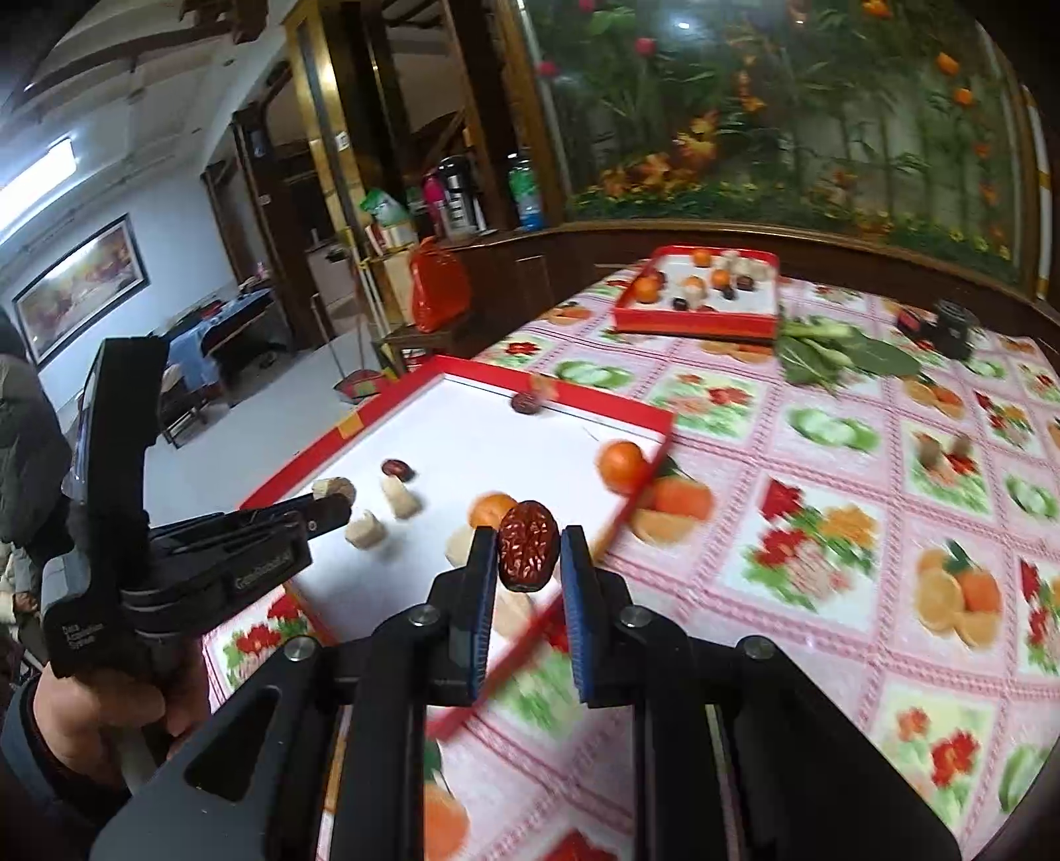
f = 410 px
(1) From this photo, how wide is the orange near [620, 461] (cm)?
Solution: About 3.0 centimetres across.
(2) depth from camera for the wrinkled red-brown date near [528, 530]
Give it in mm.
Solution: I'd estimate 116 millimetres.
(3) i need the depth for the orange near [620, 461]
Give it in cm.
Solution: Roughly 25.5 centimetres from the viewpoint.
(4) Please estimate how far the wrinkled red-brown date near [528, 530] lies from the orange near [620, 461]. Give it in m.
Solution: Approximately 0.151 metres.
